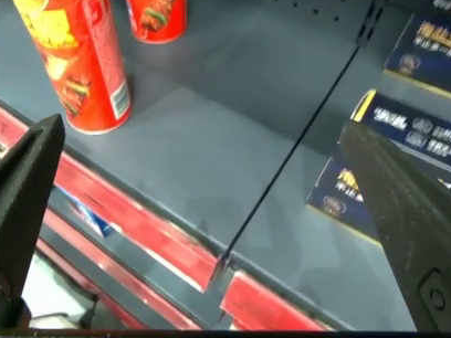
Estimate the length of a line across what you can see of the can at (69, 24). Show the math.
Real span ≈ 6.1 cm
Edges: (35, 41), (110, 6)
Span in the image = √((110 − 35)² + (41 − 6)²) = 83 px
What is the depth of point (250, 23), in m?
0.44
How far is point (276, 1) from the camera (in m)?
0.45
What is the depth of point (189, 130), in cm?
35.4
